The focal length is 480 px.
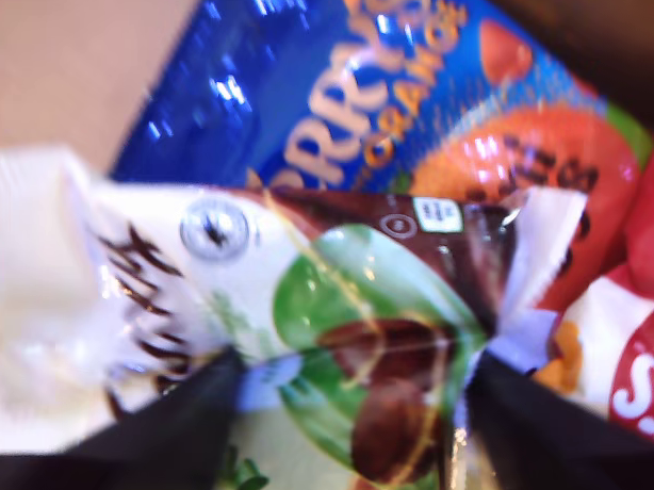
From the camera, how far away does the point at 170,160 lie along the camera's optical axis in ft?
0.426

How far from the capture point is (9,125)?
135 millimetres

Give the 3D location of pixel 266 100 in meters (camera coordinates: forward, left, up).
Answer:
(0.127, 0.016, 0.038)

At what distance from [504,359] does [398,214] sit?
0.047 m

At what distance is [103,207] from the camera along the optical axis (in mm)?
101

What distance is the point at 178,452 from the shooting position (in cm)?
9.2

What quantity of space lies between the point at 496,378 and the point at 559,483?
26 millimetres

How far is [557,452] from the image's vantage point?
8.2 centimetres

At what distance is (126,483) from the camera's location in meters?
0.075

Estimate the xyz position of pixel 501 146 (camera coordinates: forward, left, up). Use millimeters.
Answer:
(127, -46, 26)

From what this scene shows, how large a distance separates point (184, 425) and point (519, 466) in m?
0.067

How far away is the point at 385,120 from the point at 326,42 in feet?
0.084

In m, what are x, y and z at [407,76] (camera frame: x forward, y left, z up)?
(0.125, -0.021, 0.044)

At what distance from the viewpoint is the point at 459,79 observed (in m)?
0.126

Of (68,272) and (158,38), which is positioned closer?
(68,272)

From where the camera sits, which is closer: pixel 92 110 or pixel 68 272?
pixel 68 272

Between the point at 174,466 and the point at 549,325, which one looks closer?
the point at 174,466

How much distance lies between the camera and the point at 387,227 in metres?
0.103

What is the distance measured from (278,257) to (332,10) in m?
0.069

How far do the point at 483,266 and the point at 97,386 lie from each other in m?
0.091

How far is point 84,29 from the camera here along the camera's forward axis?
135 mm
